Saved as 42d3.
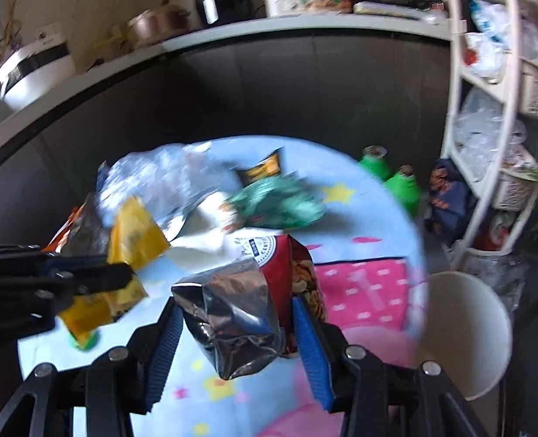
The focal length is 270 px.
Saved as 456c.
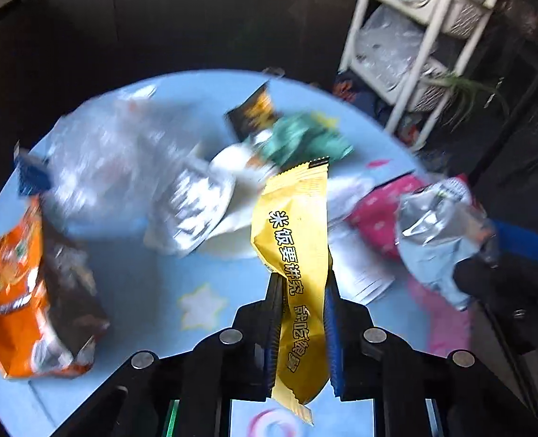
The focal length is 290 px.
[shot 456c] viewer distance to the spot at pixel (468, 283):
0.11 m.
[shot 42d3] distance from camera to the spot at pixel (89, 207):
0.28 m.
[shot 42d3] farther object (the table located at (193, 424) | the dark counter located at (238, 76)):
The dark counter.
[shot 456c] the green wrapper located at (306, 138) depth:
0.26 m.
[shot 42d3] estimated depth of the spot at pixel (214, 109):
1.09 m.
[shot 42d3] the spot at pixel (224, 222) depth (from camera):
0.27 m.
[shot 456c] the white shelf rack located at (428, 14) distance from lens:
0.51 m.
